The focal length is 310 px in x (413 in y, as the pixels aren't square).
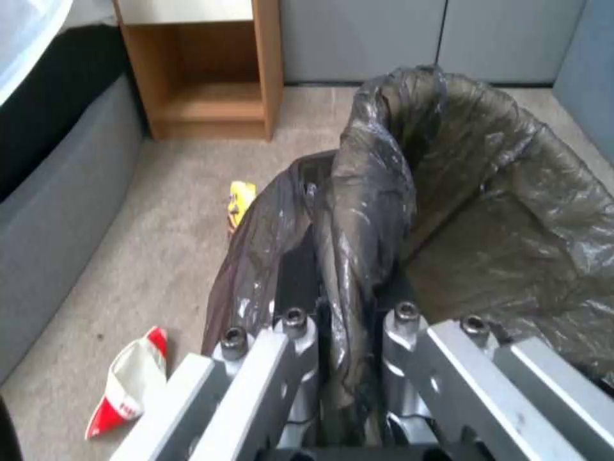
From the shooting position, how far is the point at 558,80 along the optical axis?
101.9cm

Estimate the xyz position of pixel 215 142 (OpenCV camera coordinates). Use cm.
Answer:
(-27.4, -21.6, 96.6)

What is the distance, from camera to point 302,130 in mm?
1005

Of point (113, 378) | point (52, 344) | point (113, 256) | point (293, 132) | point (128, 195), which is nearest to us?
point (113, 378)

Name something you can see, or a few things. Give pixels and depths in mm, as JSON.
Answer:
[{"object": "red-and-white crumpled carton", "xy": [128, 384], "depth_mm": 479}]

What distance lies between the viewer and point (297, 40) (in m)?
1.12

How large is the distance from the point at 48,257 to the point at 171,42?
68.0 centimetres

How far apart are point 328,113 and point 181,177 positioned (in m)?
0.51

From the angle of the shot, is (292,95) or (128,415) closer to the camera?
(128,415)

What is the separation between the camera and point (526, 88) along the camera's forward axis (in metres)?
1.11

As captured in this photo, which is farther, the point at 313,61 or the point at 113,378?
the point at 313,61

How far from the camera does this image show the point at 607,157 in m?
0.82

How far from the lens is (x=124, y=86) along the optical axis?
0.85 m

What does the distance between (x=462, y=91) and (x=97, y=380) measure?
24.19 inches

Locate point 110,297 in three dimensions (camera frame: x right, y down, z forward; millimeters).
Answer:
(-389, 92, 629)

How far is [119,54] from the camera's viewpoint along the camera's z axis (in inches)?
32.73

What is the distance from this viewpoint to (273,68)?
0.98 m

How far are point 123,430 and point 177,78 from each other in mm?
893
